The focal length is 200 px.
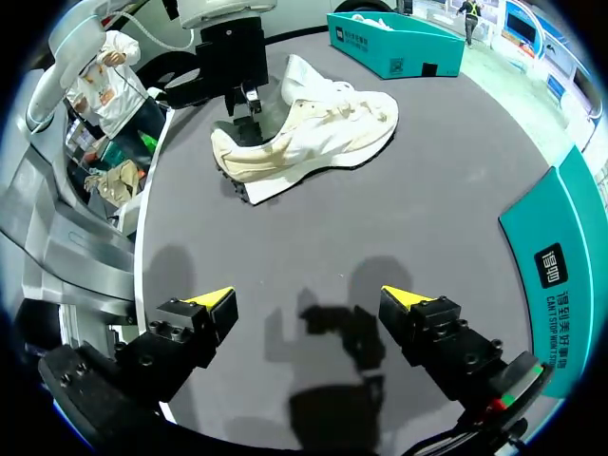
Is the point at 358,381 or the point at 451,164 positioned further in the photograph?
the point at 451,164

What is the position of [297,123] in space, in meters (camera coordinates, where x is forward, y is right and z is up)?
(0.209, -0.012, 0.106)

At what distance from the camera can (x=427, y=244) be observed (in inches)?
8.67

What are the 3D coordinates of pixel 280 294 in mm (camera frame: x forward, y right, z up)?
(229, -33, -90)

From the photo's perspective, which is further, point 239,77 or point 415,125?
point 415,125

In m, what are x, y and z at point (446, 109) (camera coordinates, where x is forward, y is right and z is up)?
(0.314, 0.298, 0.237)

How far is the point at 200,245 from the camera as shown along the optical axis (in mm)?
278

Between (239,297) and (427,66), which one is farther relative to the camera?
(427,66)

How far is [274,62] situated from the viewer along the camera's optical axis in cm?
52.9

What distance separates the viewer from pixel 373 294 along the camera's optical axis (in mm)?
210

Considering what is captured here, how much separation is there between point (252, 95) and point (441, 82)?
52.2cm

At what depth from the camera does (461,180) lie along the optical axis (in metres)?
0.24

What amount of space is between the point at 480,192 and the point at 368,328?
0.868 ft

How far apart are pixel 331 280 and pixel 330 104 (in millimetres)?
208

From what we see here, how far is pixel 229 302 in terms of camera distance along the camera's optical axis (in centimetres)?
9.2

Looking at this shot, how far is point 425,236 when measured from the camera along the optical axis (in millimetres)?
225

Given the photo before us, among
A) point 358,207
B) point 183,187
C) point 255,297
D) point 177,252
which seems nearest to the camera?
point 255,297

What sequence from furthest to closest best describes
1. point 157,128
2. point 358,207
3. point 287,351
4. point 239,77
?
point 157,128
point 358,207
point 287,351
point 239,77

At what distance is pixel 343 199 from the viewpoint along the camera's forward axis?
0.27 m

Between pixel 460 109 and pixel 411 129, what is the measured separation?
18.4 cm

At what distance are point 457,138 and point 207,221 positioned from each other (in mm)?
466

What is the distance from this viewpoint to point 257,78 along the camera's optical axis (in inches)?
6.28

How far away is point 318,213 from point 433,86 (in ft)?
1.49
